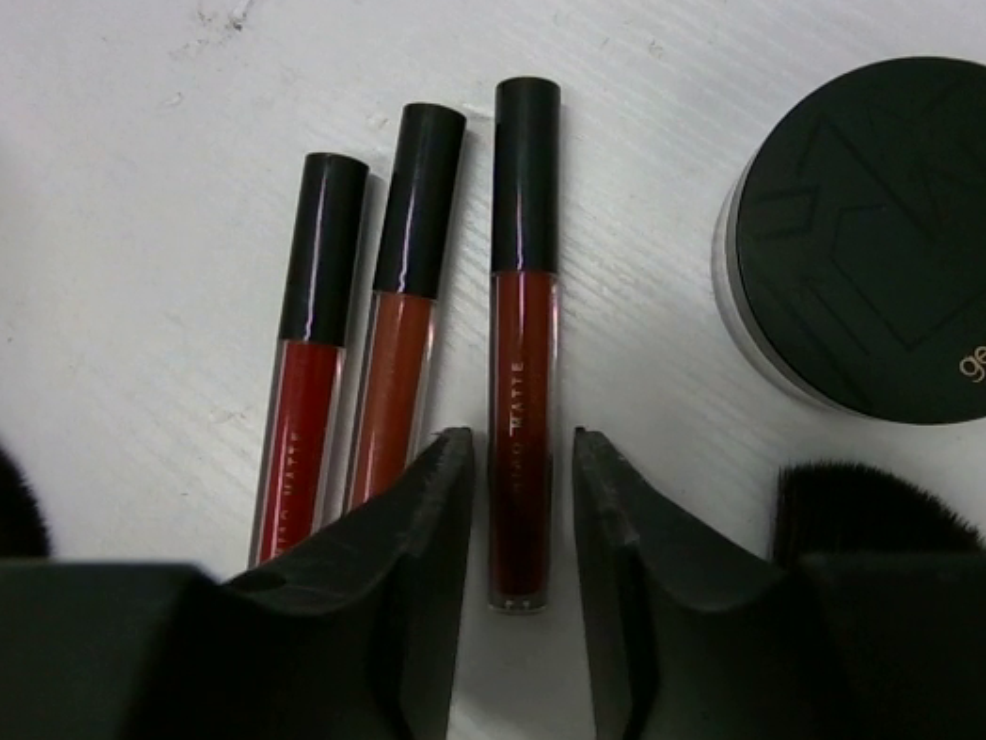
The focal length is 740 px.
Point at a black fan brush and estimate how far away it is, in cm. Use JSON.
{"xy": [834, 505], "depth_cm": 14.0}
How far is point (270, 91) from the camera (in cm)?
16.0
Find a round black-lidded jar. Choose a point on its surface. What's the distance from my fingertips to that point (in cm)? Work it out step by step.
Where the fingertips would meet: at (520, 445), depth ≈ 14.9 cm
Round black-lidded jar: at (917, 236), depth ≈ 12.2 cm
Ahead = object depth - fingertip depth = 12.2 - 14.9 = -2.7 cm
Right of the fingertips ≈ 6.6 cm
Down from the fingertips ≈ -3.8 cm
Distance = √(ahead² + right² + down²) = √((-2.7)² + 6.6² + (-3.8)²) = 8.1 cm
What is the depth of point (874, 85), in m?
0.123
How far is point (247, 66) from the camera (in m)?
0.160
